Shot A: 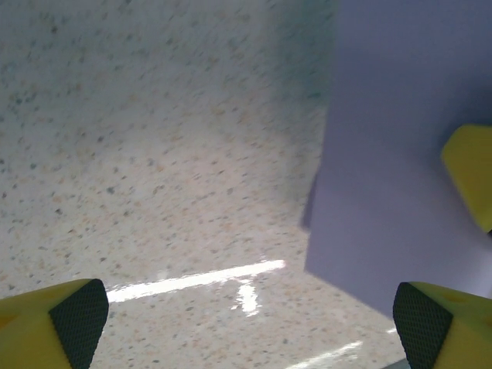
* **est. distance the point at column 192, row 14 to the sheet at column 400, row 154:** 0.141 metres
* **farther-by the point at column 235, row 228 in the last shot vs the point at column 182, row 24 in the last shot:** 0.032 metres
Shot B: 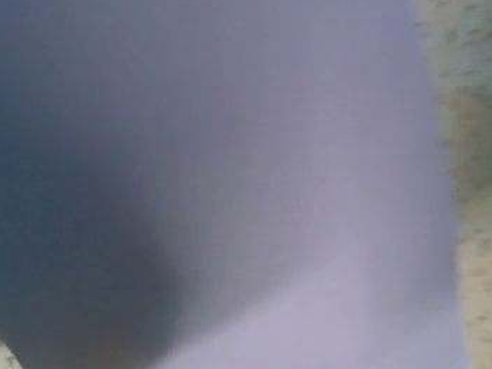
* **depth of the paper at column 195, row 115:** 0.108 metres
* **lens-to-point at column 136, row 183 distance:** 0.105 metres
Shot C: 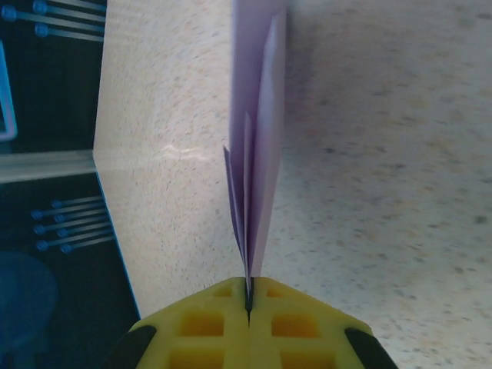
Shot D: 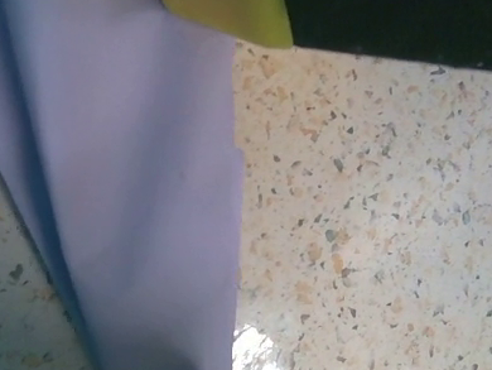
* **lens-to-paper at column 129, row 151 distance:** 0.089 metres
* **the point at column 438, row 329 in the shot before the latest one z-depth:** 0.131 metres
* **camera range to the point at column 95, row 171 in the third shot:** 0.739 metres
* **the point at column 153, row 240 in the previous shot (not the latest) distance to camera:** 0.431 metres
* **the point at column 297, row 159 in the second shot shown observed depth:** 0.124 metres
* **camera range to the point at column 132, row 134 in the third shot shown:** 0.447 metres
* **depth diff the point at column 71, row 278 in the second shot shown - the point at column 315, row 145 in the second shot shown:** -0.022 metres
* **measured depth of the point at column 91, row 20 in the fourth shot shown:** 0.087 metres
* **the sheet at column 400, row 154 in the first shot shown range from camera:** 0.135 metres
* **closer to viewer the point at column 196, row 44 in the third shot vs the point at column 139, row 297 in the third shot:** the point at column 196, row 44 in the third shot
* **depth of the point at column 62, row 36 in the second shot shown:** 0.091 metres
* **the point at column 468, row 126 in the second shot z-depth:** 0.152 metres
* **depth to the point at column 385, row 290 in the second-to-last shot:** 0.149 metres
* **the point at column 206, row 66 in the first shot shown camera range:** 0.185 metres
